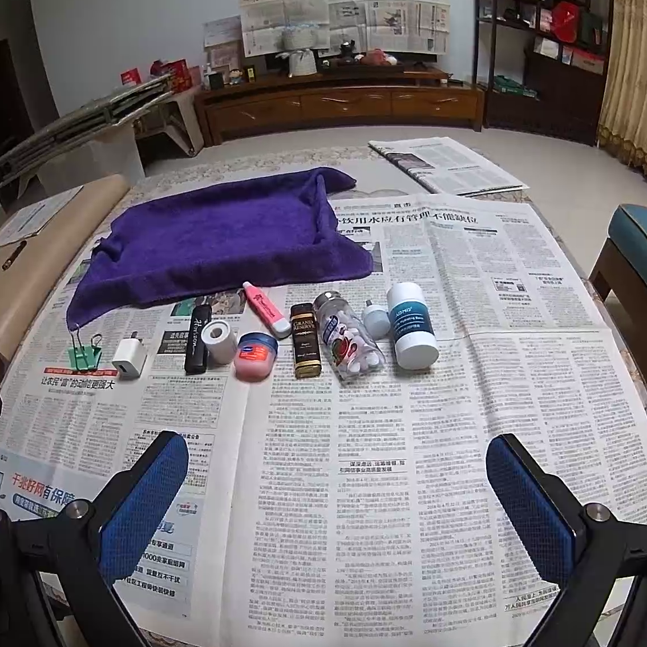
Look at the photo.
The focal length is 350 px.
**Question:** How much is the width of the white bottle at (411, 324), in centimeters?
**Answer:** 3.4 cm

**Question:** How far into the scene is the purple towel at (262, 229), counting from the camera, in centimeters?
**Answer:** 44.8 cm

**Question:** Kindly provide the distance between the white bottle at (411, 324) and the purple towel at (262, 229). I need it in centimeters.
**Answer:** 26.4 cm

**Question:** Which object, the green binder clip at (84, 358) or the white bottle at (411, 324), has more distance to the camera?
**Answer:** The green binder clip

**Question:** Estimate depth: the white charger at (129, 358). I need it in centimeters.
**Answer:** 29.7 cm

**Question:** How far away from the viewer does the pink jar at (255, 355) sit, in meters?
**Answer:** 0.296 m

